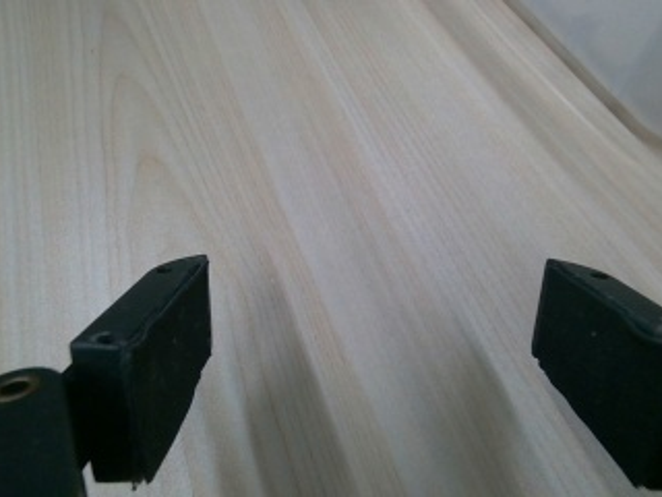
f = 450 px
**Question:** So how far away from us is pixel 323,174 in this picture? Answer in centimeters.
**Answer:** ~15 centimeters

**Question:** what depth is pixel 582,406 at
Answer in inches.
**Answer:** ~3 inches

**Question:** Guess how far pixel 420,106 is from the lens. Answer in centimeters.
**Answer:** ~16 centimeters

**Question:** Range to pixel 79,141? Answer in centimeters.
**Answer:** ~16 centimeters

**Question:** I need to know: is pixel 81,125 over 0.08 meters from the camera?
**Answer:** Yes

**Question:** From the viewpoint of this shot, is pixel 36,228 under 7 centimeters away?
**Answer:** No

